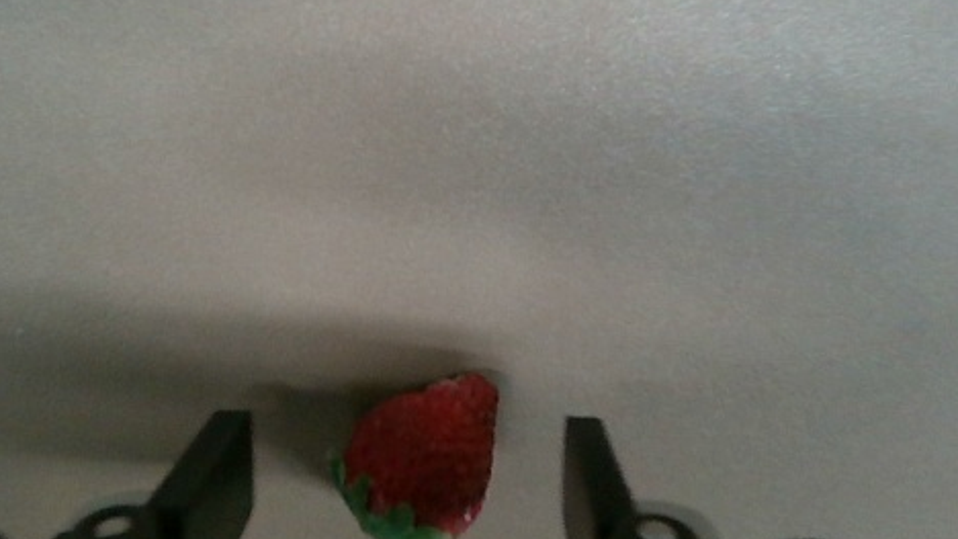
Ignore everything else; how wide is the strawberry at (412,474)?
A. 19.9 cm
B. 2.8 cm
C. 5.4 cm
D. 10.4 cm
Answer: B. 2.8 cm
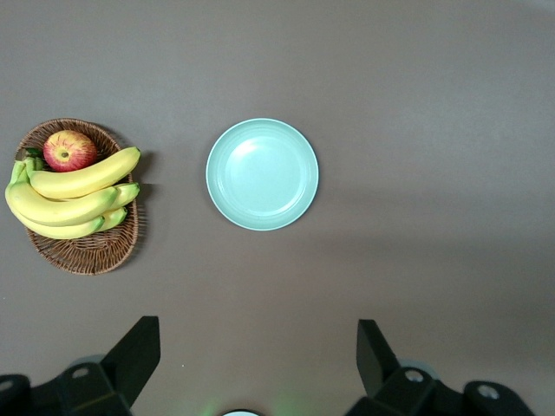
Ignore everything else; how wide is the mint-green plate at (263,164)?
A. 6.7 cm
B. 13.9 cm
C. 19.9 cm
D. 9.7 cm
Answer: C. 19.9 cm
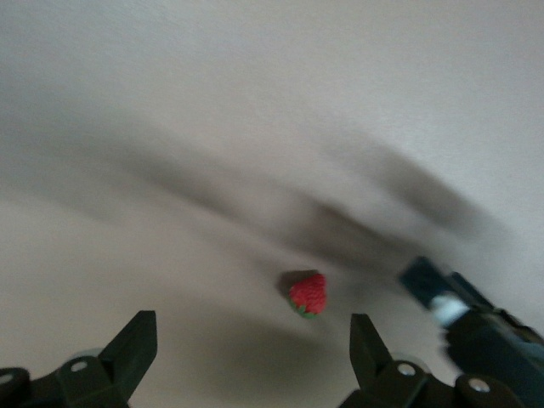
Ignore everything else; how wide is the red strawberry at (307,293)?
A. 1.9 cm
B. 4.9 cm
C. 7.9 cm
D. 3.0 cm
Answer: D. 3.0 cm
